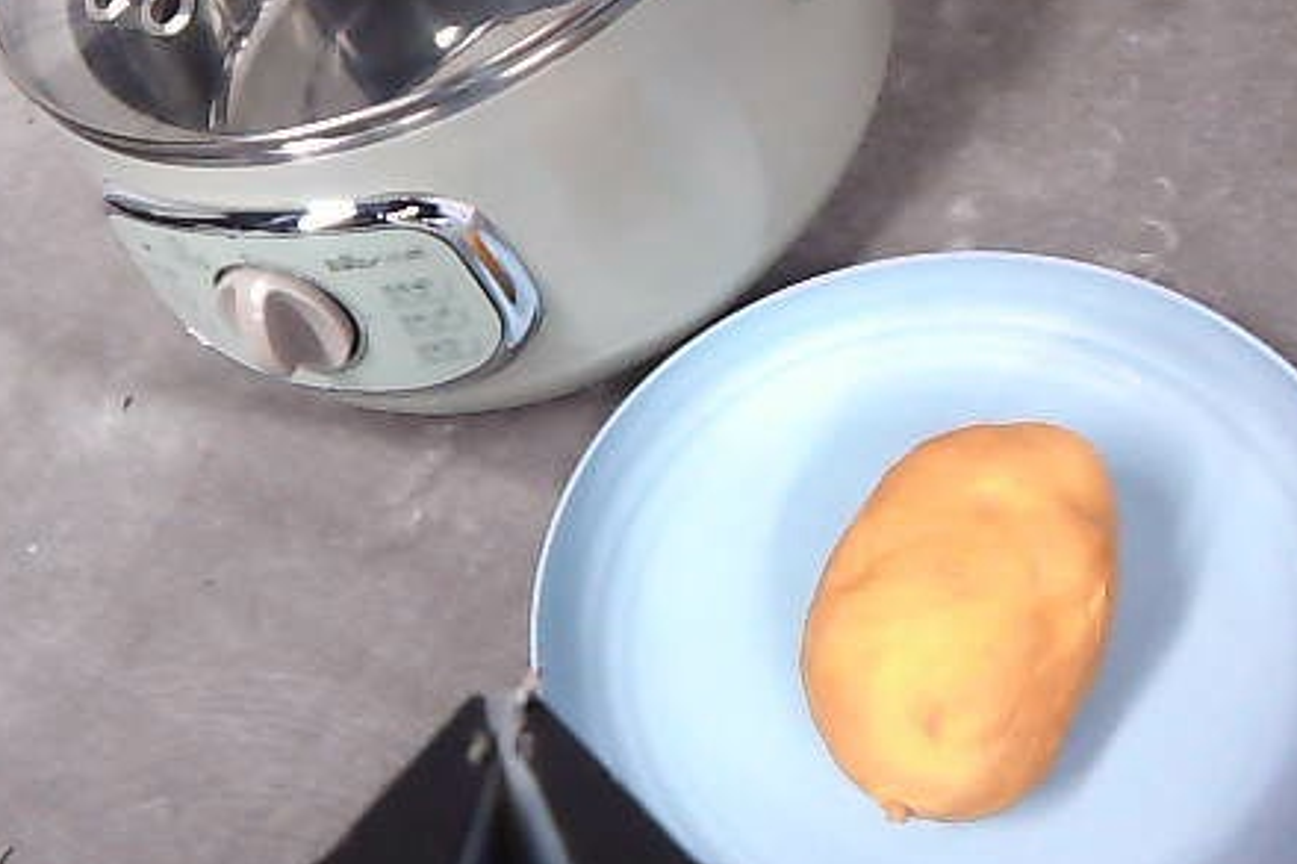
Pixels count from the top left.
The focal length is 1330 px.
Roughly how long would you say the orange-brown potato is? ~9.4 cm
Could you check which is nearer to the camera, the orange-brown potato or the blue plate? The orange-brown potato
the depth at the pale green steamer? ~32.6 cm
